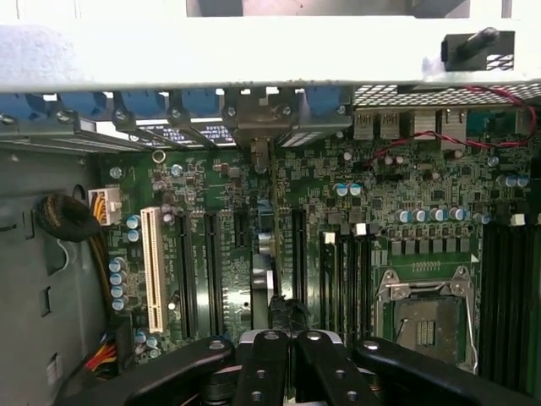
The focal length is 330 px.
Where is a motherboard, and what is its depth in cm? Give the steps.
Pixel: (370, 237)
Edges: (108, 232), (530, 245)
Span in the image = sqrt((530 - 108)^2 + (245 - 232)^2) = 422 px
Real span: about 30.9 cm
Distance = focal length * real span / span in the image = 330 * 30.9 / 422 = 24.2 cm
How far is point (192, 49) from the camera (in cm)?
8.2
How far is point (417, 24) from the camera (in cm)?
8.4
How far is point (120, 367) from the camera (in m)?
0.219
